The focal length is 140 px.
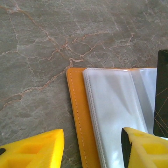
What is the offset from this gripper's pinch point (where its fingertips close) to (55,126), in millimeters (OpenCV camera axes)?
(-27, -2, 14)

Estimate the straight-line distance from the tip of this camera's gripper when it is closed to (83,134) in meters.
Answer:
0.016

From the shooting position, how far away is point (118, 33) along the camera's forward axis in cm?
17.4

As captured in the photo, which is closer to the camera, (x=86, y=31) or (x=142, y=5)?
(x=86, y=31)

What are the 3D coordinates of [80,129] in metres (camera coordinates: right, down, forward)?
(-0.003, 0.036, 0.108)

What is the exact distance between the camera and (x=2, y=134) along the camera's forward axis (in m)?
0.092

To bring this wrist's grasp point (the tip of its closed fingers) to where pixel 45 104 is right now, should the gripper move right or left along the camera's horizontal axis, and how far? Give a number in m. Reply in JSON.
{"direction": "left", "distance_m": 0.035}

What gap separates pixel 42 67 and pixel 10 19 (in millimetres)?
49

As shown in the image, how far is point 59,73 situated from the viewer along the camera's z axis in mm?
123

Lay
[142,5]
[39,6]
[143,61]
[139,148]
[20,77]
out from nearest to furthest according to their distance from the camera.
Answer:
[139,148] < [20,77] < [39,6] < [143,61] < [142,5]

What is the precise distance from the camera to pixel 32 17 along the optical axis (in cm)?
12.9

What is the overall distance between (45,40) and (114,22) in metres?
0.098

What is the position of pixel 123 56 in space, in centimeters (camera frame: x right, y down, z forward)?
(4.7, -3.3, 16.4)

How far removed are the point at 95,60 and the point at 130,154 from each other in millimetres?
98

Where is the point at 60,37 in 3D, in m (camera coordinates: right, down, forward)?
(-0.023, -0.045, 0.135)

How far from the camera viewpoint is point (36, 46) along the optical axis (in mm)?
122

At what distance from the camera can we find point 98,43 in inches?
6.05

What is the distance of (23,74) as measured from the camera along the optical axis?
0.359ft

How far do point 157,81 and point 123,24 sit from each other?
0.097m

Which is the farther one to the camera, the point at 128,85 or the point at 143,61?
the point at 143,61

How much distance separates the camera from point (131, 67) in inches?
6.46

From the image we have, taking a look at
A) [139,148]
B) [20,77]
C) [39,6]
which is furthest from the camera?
[39,6]

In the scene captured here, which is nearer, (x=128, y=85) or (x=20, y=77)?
(x=20, y=77)

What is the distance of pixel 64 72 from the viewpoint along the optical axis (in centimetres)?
12.5

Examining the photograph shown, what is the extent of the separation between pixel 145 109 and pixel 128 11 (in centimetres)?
14.9

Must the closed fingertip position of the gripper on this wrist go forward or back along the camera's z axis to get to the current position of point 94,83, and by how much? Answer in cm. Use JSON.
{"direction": "forward", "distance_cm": 2.6}
